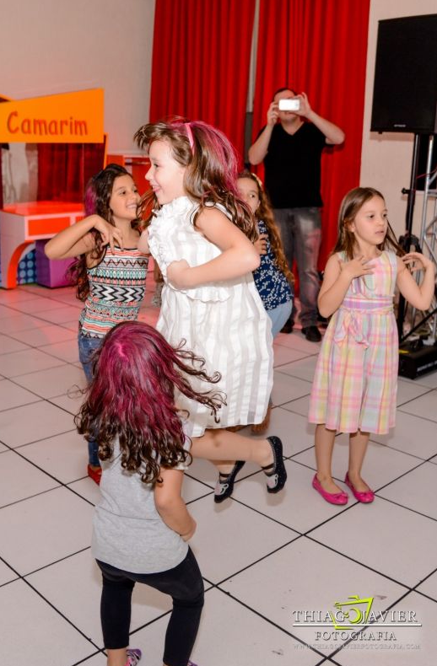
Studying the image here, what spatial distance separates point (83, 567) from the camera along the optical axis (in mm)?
1934

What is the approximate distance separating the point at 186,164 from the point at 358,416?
1034 millimetres

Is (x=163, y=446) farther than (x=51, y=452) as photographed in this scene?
No

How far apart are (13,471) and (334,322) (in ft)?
4.21

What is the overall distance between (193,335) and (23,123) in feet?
12.2

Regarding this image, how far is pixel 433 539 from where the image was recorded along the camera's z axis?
6.95 feet

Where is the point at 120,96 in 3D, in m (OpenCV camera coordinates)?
(-0.90, -2.17, 6.26)

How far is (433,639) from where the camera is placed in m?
1.69

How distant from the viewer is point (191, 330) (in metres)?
1.85

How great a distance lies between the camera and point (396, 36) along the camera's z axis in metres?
3.63

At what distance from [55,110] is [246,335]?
3.86 metres

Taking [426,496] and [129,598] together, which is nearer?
[129,598]

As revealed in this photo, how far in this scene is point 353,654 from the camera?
5.39 feet

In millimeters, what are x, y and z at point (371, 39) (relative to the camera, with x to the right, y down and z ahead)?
(1004, -1928, 4476)

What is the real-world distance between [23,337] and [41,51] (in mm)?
2779

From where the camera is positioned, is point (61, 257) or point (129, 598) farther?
point (61, 257)

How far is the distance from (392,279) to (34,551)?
140cm

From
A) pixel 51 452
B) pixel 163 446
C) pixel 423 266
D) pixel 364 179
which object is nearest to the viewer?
pixel 163 446

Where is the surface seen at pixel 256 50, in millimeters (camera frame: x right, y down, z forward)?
(299, -2203, 5312)

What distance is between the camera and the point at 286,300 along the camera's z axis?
274 centimetres

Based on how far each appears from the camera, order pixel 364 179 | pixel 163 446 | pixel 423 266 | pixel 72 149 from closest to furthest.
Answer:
pixel 163 446, pixel 423 266, pixel 364 179, pixel 72 149

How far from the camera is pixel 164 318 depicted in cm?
194

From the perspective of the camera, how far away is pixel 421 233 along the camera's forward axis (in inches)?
151
